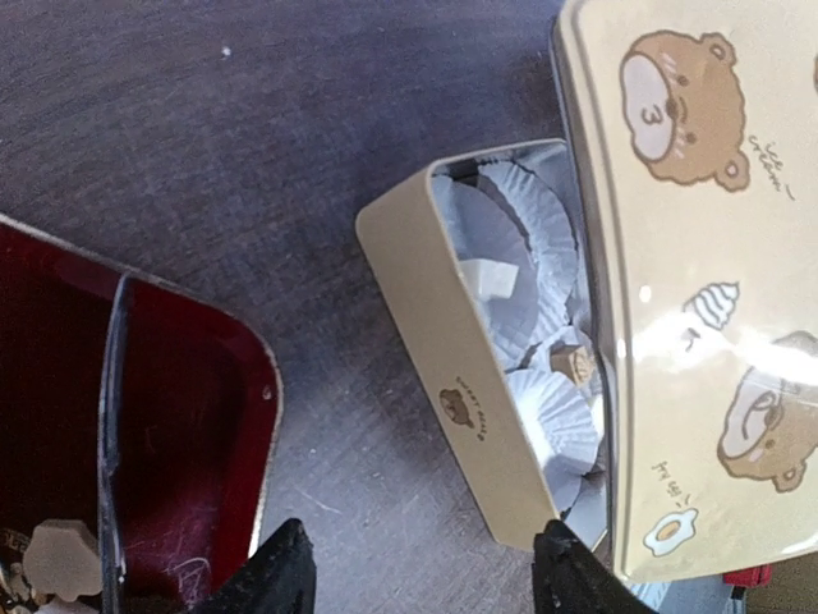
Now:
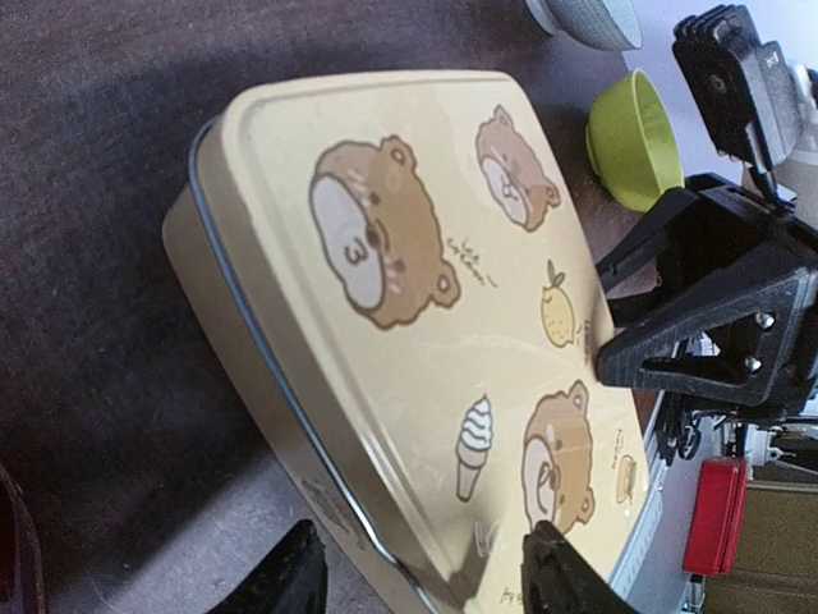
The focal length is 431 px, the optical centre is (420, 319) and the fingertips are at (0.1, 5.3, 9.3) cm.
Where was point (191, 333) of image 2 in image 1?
[373, 293]
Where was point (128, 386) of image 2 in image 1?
[333, 322]
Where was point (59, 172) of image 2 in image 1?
[289, 181]
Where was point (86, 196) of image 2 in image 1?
[308, 199]
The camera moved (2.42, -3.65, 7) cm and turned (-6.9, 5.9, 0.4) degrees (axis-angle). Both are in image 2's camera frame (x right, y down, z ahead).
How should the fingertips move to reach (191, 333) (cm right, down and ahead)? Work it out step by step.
Same point in image 1: (373, 293)
Lens distortion: too large to triangulate
Depth ≈ 10.7 cm
Right of the camera ≈ -6.3 cm
Down from the camera ≈ 0.4 cm
From the fingertips = (right, down, depth) - fingertips = (-6.3, 0.4, 10.7) - (0.1, 5.3, 9.3) = (-6.4, -4.9, 1.4) cm
If I closed now, would that point be between the fingertips? no
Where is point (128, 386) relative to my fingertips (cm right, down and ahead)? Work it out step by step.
Same point in image 1: (333, 322)
Lens distortion: too large to triangulate
Depth ≈ 9.4 cm
Right of the camera ≈ -7.6 cm
Down from the camera ≈ 1.8 cm
From the fingertips = (right, down, depth) - fingertips = (-7.6, 1.8, 9.4) - (0.1, 5.3, 9.3) = (-7.7, -3.5, 0.1) cm
If I closed now, would that point be between the fingertips? no
